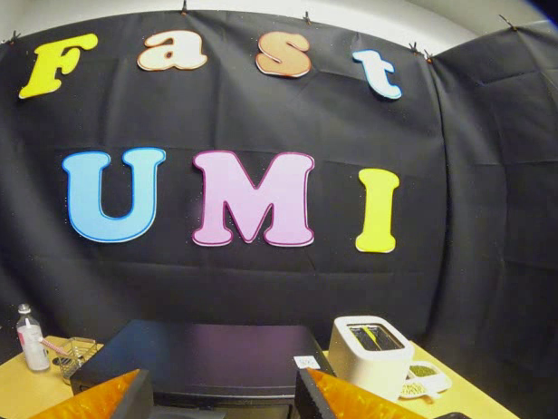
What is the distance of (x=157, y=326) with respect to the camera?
0.428 m

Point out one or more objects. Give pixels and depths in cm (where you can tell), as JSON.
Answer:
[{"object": "small clear bottle", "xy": [31, 339]}, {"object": "handle", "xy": [187, 418], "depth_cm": 22.2}, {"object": "black cloth wall", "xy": [223, 276], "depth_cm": 82.1}, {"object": "toaster oven", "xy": [200, 375], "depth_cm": 28.4}, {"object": "little wire basket", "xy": [78, 355]}, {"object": "white pop-up toaster", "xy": [372, 353], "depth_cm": 43.0}]

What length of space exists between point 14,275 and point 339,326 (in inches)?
37.84

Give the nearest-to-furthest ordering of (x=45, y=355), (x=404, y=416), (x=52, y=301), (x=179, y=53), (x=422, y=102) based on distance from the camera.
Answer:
(x=404, y=416), (x=45, y=355), (x=52, y=301), (x=179, y=53), (x=422, y=102)

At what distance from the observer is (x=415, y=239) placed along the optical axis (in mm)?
987

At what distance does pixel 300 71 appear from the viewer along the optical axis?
0.948 metres

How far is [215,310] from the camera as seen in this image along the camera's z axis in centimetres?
80.4

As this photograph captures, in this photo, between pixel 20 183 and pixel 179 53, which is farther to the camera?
pixel 179 53

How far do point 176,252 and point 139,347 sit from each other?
0.477m

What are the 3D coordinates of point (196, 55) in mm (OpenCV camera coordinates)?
(-245, -616, 863)

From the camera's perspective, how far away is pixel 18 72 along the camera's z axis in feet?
2.273

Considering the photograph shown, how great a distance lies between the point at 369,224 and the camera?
37.16 inches

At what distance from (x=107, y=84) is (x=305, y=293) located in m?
1.005

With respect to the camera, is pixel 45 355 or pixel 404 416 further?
pixel 45 355

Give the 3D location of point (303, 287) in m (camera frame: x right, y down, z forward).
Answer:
(0.081, 0.268, 0.872)

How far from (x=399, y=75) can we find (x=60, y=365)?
157.6 cm

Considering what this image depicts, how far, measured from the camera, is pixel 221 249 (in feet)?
2.717

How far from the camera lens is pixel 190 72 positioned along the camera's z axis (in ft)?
2.796
